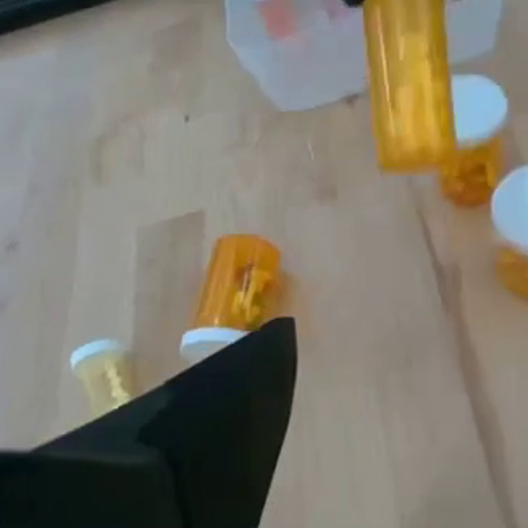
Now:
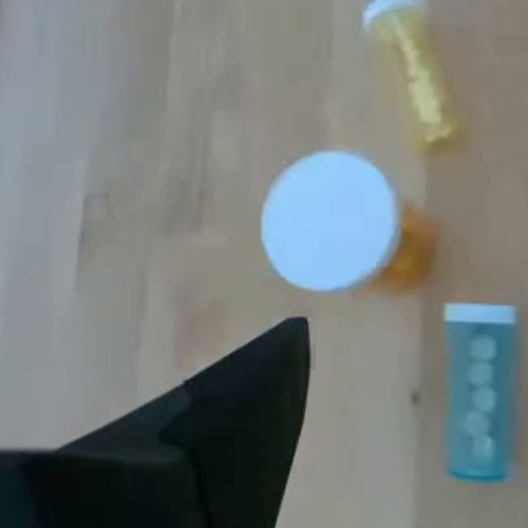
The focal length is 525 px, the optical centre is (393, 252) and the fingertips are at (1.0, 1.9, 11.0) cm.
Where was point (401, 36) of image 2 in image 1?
[107, 367]
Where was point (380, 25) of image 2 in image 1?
[85, 366]
